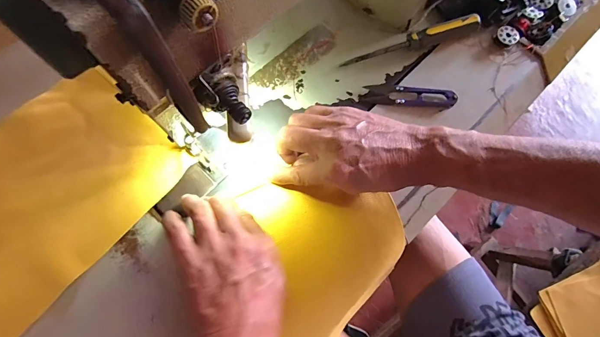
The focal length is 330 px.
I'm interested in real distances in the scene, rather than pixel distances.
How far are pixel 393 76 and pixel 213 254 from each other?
0.274 m

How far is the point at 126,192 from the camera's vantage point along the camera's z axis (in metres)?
0.342

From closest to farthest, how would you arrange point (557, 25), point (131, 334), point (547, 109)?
point (131, 334)
point (557, 25)
point (547, 109)

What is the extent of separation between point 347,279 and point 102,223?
240 millimetres

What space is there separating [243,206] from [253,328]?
119 millimetres

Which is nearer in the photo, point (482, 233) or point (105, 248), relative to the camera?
point (105, 248)

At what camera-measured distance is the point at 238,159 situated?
351mm

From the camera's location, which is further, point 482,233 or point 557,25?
point 482,233

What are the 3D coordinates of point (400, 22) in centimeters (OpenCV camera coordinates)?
(11.9, -17.0, 38.9)

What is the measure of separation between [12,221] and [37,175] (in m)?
0.046

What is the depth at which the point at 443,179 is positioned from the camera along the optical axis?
28.1 centimetres

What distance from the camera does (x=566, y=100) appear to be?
3.940 ft

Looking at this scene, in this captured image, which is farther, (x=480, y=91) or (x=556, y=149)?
(x=480, y=91)

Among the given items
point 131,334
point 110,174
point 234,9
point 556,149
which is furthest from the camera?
point 110,174

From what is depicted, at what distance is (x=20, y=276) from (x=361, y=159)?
320mm

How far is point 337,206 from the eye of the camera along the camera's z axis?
325 mm

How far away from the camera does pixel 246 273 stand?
0.247 m

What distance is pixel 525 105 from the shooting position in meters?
0.383

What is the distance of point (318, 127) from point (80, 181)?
0.243 m

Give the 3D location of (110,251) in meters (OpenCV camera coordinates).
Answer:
(-0.174, 0.078, 0.322)

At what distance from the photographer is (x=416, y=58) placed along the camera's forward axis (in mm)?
382

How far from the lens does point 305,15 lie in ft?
1.348

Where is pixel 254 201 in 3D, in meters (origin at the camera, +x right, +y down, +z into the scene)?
(-0.043, 0.032, 0.328)
